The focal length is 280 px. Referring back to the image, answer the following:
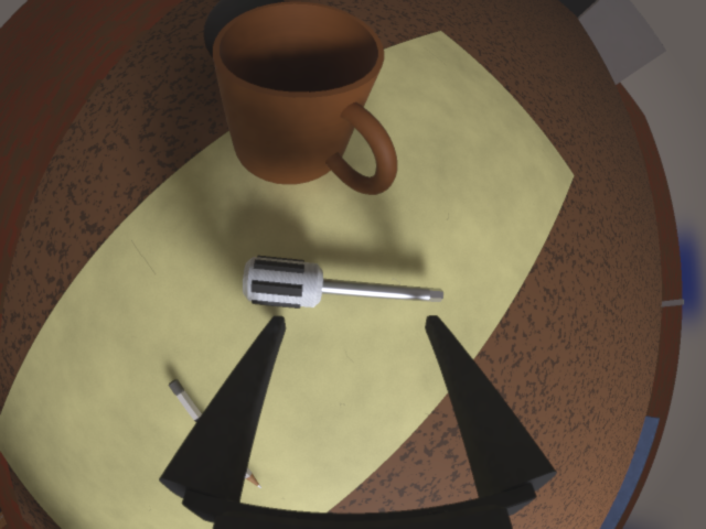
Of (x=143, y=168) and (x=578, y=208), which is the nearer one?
(x=143, y=168)

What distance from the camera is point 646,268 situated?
290 mm

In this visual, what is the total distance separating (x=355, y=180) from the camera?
0.147 meters

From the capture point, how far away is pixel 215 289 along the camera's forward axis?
14.7 cm

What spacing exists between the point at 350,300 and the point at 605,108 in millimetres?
649

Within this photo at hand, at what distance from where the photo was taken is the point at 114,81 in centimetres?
14.4

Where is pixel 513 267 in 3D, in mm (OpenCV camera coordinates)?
(128, 2, 199)

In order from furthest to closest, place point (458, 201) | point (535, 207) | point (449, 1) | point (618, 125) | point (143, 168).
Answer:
point (618, 125) > point (449, 1) > point (535, 207) > point (458, 201) > point (143, 168)

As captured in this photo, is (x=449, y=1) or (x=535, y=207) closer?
(x=535, y=207)

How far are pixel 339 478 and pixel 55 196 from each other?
28.9cm

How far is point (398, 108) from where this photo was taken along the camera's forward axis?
19.7 cm

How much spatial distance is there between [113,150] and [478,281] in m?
0.286

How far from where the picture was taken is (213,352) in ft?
0.463

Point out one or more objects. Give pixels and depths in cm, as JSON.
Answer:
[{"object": "mug", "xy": [302, 121], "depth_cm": 10.6}, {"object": "pencil", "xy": [195, 413], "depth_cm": 12.6}, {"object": "screwdriver", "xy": [309, 284], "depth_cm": 13.6}]

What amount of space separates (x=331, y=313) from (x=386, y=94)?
6.84 inches

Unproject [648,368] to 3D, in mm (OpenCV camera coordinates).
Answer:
(505, 178, 264)

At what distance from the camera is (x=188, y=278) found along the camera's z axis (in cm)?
14.4

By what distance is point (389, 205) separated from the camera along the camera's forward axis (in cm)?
18.0
